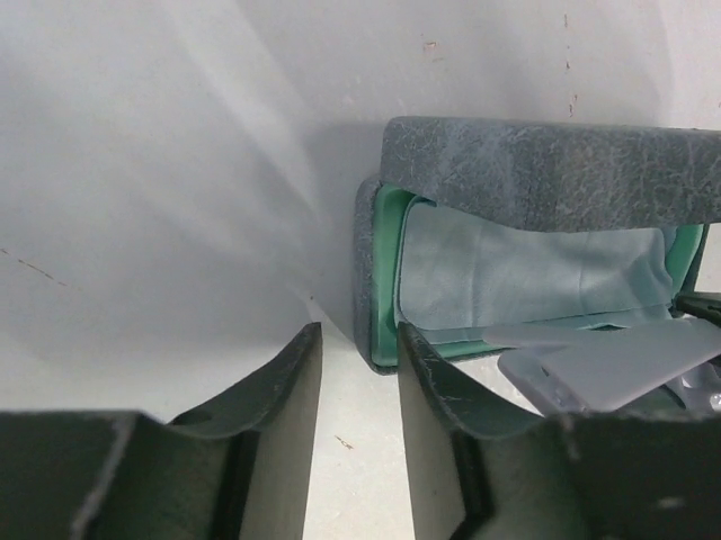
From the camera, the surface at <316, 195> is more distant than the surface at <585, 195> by 7 centimeters.
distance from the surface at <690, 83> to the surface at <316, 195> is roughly 17 centimeters
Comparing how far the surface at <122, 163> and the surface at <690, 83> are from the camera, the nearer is the surface at <122, 163>.
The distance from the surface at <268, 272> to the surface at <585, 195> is 10 centimeters.
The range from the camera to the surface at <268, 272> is 14 centimeters.
